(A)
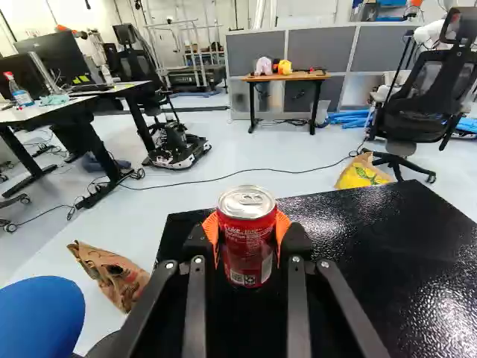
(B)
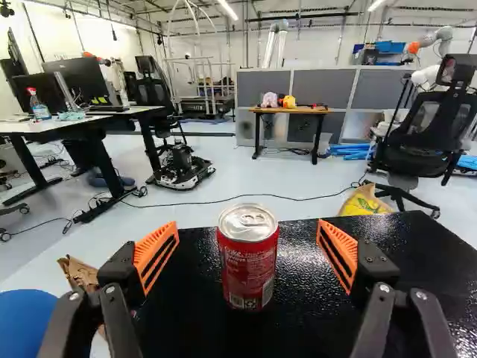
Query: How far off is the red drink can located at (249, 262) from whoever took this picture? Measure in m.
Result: The depth is 0.15 metres.
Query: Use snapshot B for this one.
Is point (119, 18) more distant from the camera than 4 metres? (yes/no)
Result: Yes.
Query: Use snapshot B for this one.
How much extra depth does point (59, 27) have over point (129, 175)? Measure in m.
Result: The gap is 2.28 metres.
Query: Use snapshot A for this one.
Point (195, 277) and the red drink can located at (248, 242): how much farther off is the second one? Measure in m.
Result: My estimate is 0.05 metres.
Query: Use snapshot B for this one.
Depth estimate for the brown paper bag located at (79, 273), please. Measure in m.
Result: Depth: 0.78 metres.
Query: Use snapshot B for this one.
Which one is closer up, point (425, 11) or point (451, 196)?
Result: Point (451, 196) is closer.
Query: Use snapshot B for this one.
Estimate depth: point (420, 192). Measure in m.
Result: Close to 1.87 metres.
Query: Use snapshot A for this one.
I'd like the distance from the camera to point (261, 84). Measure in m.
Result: 2.67 metres.
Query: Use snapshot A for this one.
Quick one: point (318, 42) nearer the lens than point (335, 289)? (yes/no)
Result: No.
